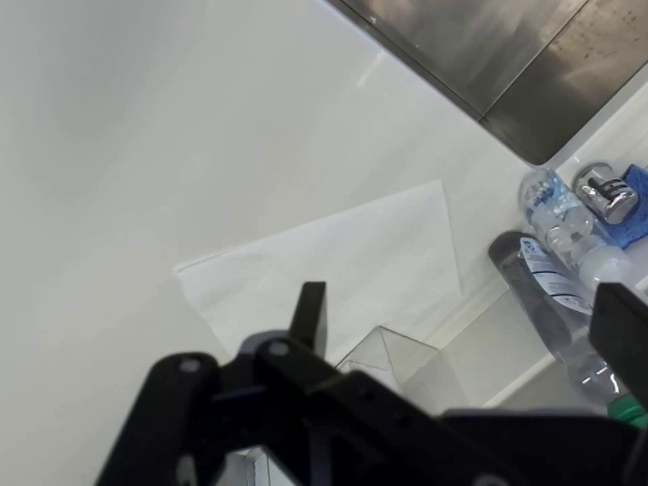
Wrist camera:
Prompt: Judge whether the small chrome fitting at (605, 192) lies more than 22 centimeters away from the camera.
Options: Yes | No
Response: Yes

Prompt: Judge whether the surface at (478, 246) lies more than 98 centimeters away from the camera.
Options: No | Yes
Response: No

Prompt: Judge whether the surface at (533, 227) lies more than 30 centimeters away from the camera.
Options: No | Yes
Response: Yes

